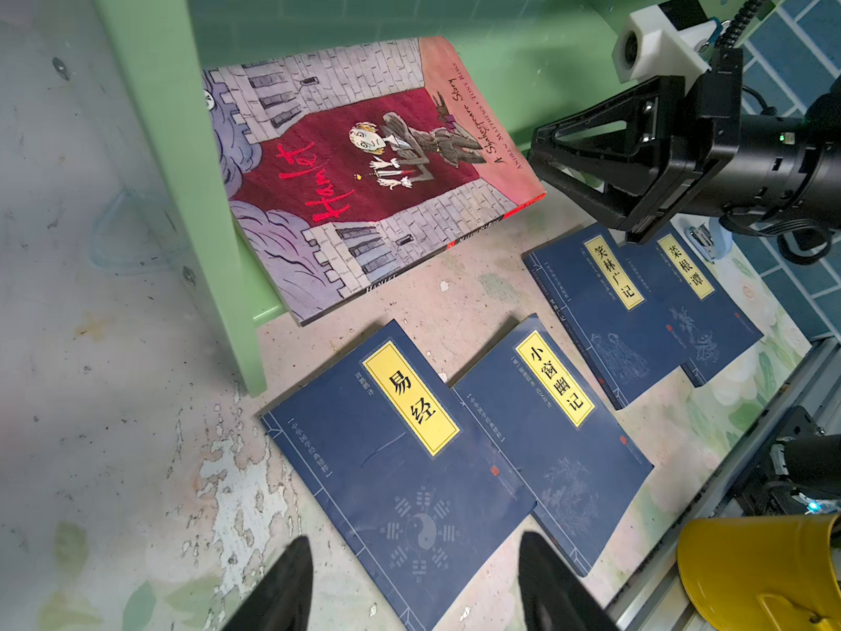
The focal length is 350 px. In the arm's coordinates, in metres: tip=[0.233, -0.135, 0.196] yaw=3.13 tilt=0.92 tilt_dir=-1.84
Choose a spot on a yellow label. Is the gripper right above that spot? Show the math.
Yellow label: at (388, 366)
Spot straight below the gripper: (330, 527)
Offset right in the picture ≈ 0.036 m
Offset up in the picture ≈ 0.111 m
Picture right, in the arm's axes = (cos(yaw), sin(yaw)) = (cos(3.13), sin(3.13)) = (-1.000, 0.012)
Picture up, in the arm's axes = (-sin(yaw), cos(yaw)) = (-0.012, -1.000)
Move = offset right · picture right + offset up · picture up = 0.036 · (-1.000, 0.012) + 0.111 · (-0.012, -1.000) = (-0.037, -0.111) m
Target = tip + move = (0.233, -0.135) + (-0.037, -0.111) = (0.196, -0.246) m
Distance to move = √((-0.037)² + (-0.111)²) = 0.117 m
Lined up (within 0.02 m)? 0.117 ≥ 0.02, so no
